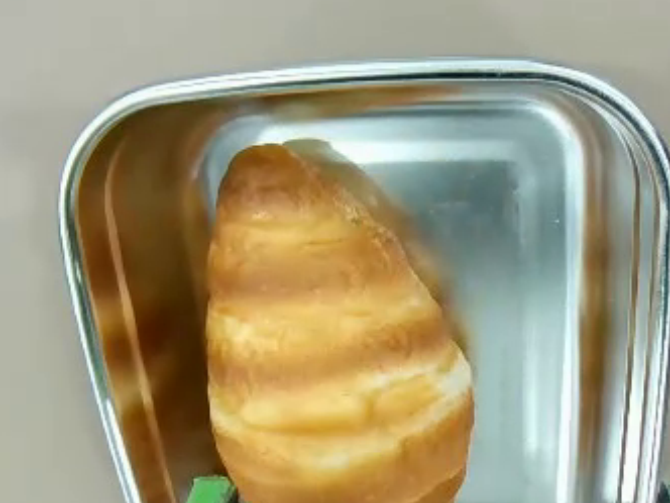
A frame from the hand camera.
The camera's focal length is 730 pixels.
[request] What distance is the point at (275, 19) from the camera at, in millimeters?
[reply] The depth is 188 mm.
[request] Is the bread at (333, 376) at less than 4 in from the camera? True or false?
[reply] false
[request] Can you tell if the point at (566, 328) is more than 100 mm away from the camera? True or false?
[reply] true
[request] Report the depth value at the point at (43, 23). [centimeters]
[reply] Its depth is about 20.1 cm.
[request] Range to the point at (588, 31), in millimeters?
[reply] 173 mm, roughly.
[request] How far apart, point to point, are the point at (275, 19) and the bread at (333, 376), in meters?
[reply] About 0.093 m, straight-line.
